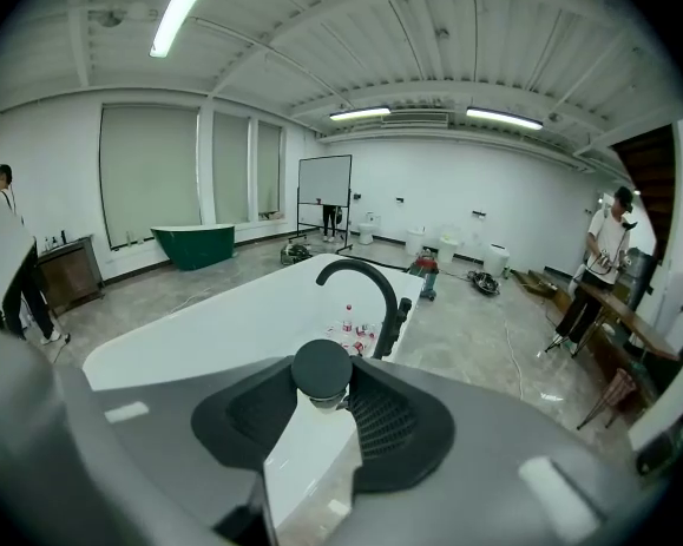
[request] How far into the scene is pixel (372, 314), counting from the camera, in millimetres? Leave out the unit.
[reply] 1152
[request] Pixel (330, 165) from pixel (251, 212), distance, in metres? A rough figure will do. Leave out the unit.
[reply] 1.93
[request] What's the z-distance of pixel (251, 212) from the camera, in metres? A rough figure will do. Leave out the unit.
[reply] 3.45
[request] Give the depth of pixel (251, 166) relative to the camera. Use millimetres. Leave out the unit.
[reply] 3080
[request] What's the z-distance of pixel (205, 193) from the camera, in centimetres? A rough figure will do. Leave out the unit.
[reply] 248
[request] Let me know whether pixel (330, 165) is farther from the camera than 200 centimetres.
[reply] yes
